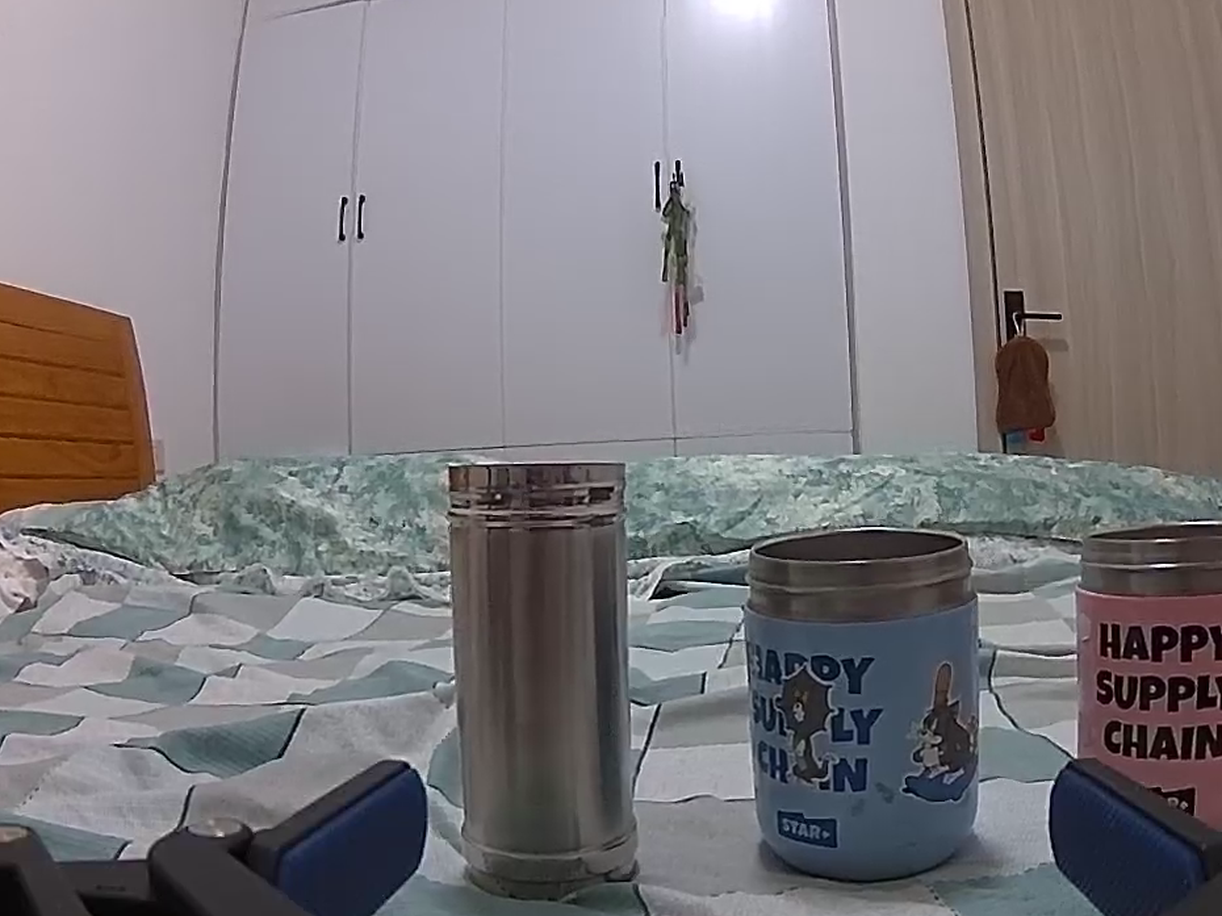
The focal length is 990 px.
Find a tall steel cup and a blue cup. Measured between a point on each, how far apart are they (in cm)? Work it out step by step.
Tall steel cup: at (545, 676), depth ≈ 31.0 cm
Blue cup: at (861, 709), depth ≈ 30.4 cm
Offset across the image ≈ 10.1 cm
Depth offset = 31.0 - 30.4 = 0.6 cm
Total distance = √(offset across the image² + depth offset²) = √(10.1² + 0.6²) = 10.1 cm
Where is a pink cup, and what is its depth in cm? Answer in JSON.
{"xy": [1183, 669], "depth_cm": 29.8}
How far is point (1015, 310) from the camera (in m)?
2.31
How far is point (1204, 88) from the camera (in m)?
2.27
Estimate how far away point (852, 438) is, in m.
2.33
